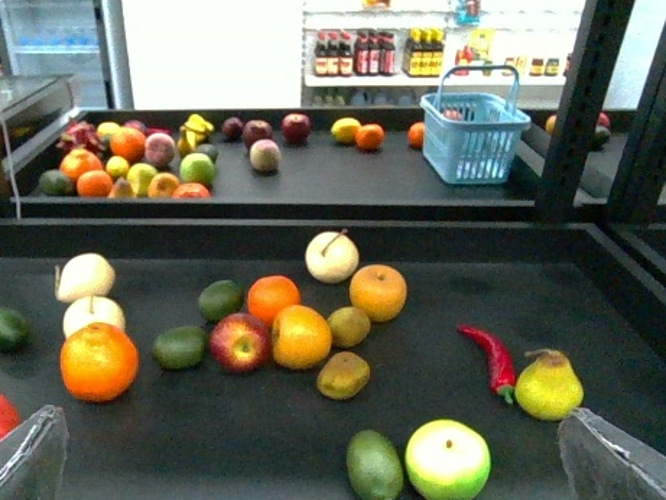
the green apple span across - 9 centimeters
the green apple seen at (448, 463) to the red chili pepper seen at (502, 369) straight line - 24 centimeters
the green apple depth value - 57 centimeters
